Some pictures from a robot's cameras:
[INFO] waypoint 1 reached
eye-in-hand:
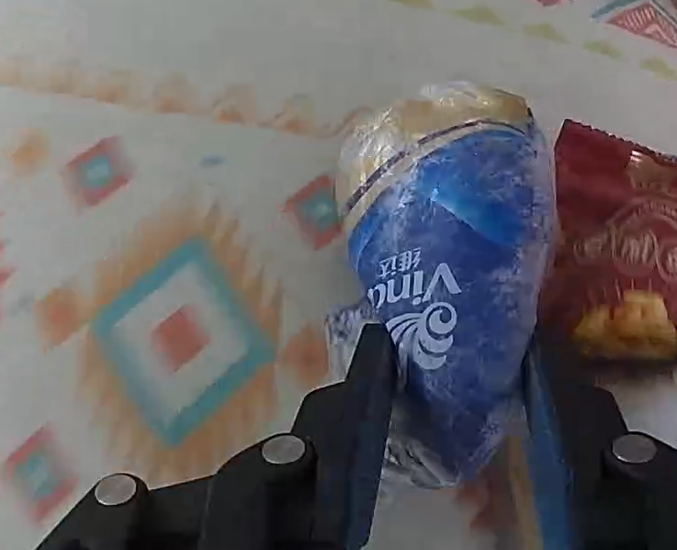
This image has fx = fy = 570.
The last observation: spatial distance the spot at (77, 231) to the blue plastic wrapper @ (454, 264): 0.111 metres
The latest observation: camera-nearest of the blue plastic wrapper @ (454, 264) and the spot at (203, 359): the blue plastic wrapper @ (454, 264)
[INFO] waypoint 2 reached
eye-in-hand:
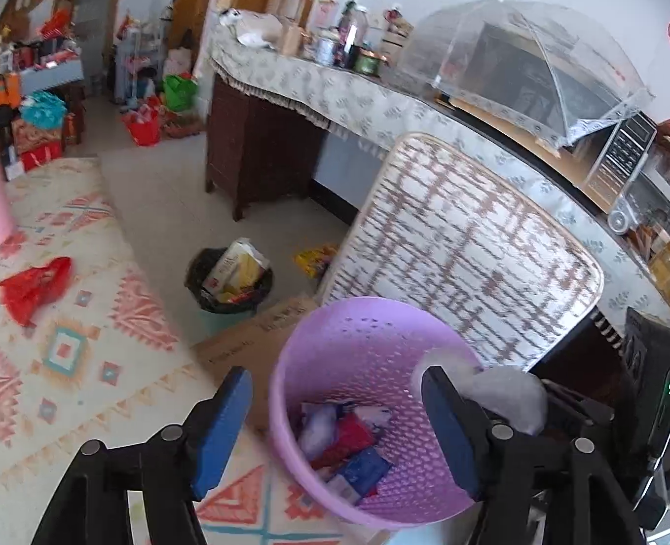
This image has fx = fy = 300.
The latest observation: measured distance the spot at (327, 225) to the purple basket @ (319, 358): 1.443 metres
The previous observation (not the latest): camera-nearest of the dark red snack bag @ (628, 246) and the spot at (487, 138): the spot at (487, 138)
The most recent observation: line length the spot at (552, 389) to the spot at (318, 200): 1.749 metres
